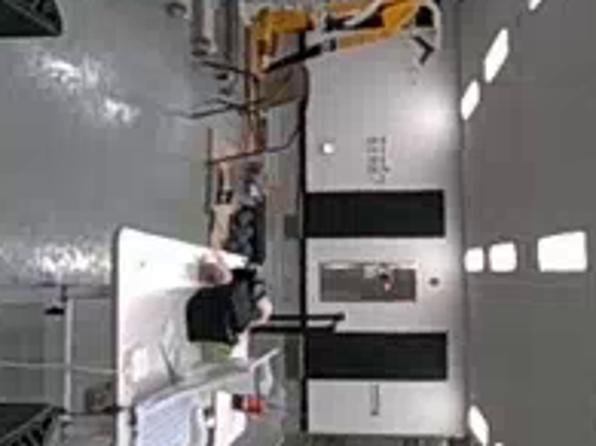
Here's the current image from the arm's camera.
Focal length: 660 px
> Camera-to-point (588, 172) range?
A: 4.61 m B: 6.53 m C: 13.14 m D: 9.27 m
A: 4.61 m
> depth check: point (160, 172) vs point (502, 47), which is farther
A: point (160, 172) B: point (502, 47)
B: point (502, 47)
> How far does point (322, 273) lie from the point of view of this shot?
A: 9.65 m B: 6.84 m C: 4.84 m D: 3.43 m
A: 9.65 m
> is point (554, 307) nearer to camera compared to point (518, 87)
A: Yes B: No
A: Yes
> From this vantage point, how far off is point (585, 365)?
A: 4.70 m B: 2.20 m
A: 4.70 m
> Point (518, 87) to point (160, 172), how far?
A: 4.16 m B: 8.59 m
A: 4.16 m
